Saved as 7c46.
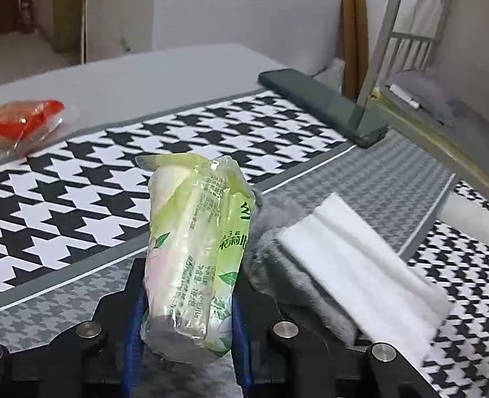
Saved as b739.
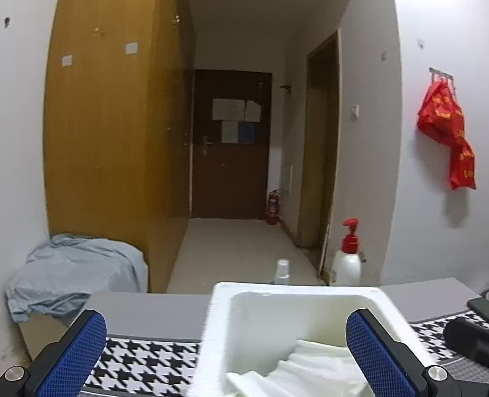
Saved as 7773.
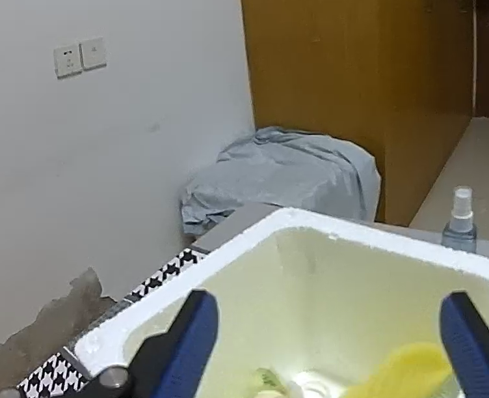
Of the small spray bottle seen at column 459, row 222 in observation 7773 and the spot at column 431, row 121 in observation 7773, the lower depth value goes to the small spray bottle seen at column 459, row 222 in observation 7773.
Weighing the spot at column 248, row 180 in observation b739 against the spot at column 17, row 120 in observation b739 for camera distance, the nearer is the spot at column 17, row 120 in observation b739.
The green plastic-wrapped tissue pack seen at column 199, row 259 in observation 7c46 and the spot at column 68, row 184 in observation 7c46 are 0.157 metres apart.
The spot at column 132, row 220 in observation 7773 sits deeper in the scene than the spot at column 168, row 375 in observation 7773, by 1.221 metres.
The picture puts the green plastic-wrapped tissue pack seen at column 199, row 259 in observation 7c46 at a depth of 0.100 metres.
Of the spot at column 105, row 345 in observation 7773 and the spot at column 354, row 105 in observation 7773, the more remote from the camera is the spot at column 354, row 105 in observation 7773.
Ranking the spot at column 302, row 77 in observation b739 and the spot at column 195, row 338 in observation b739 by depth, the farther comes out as the spot at column 302, row 77 in observation b739.
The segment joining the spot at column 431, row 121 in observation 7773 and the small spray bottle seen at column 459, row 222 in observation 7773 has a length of 1.851 metres.
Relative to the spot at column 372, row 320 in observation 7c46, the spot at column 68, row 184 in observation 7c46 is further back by 0.046 metres.
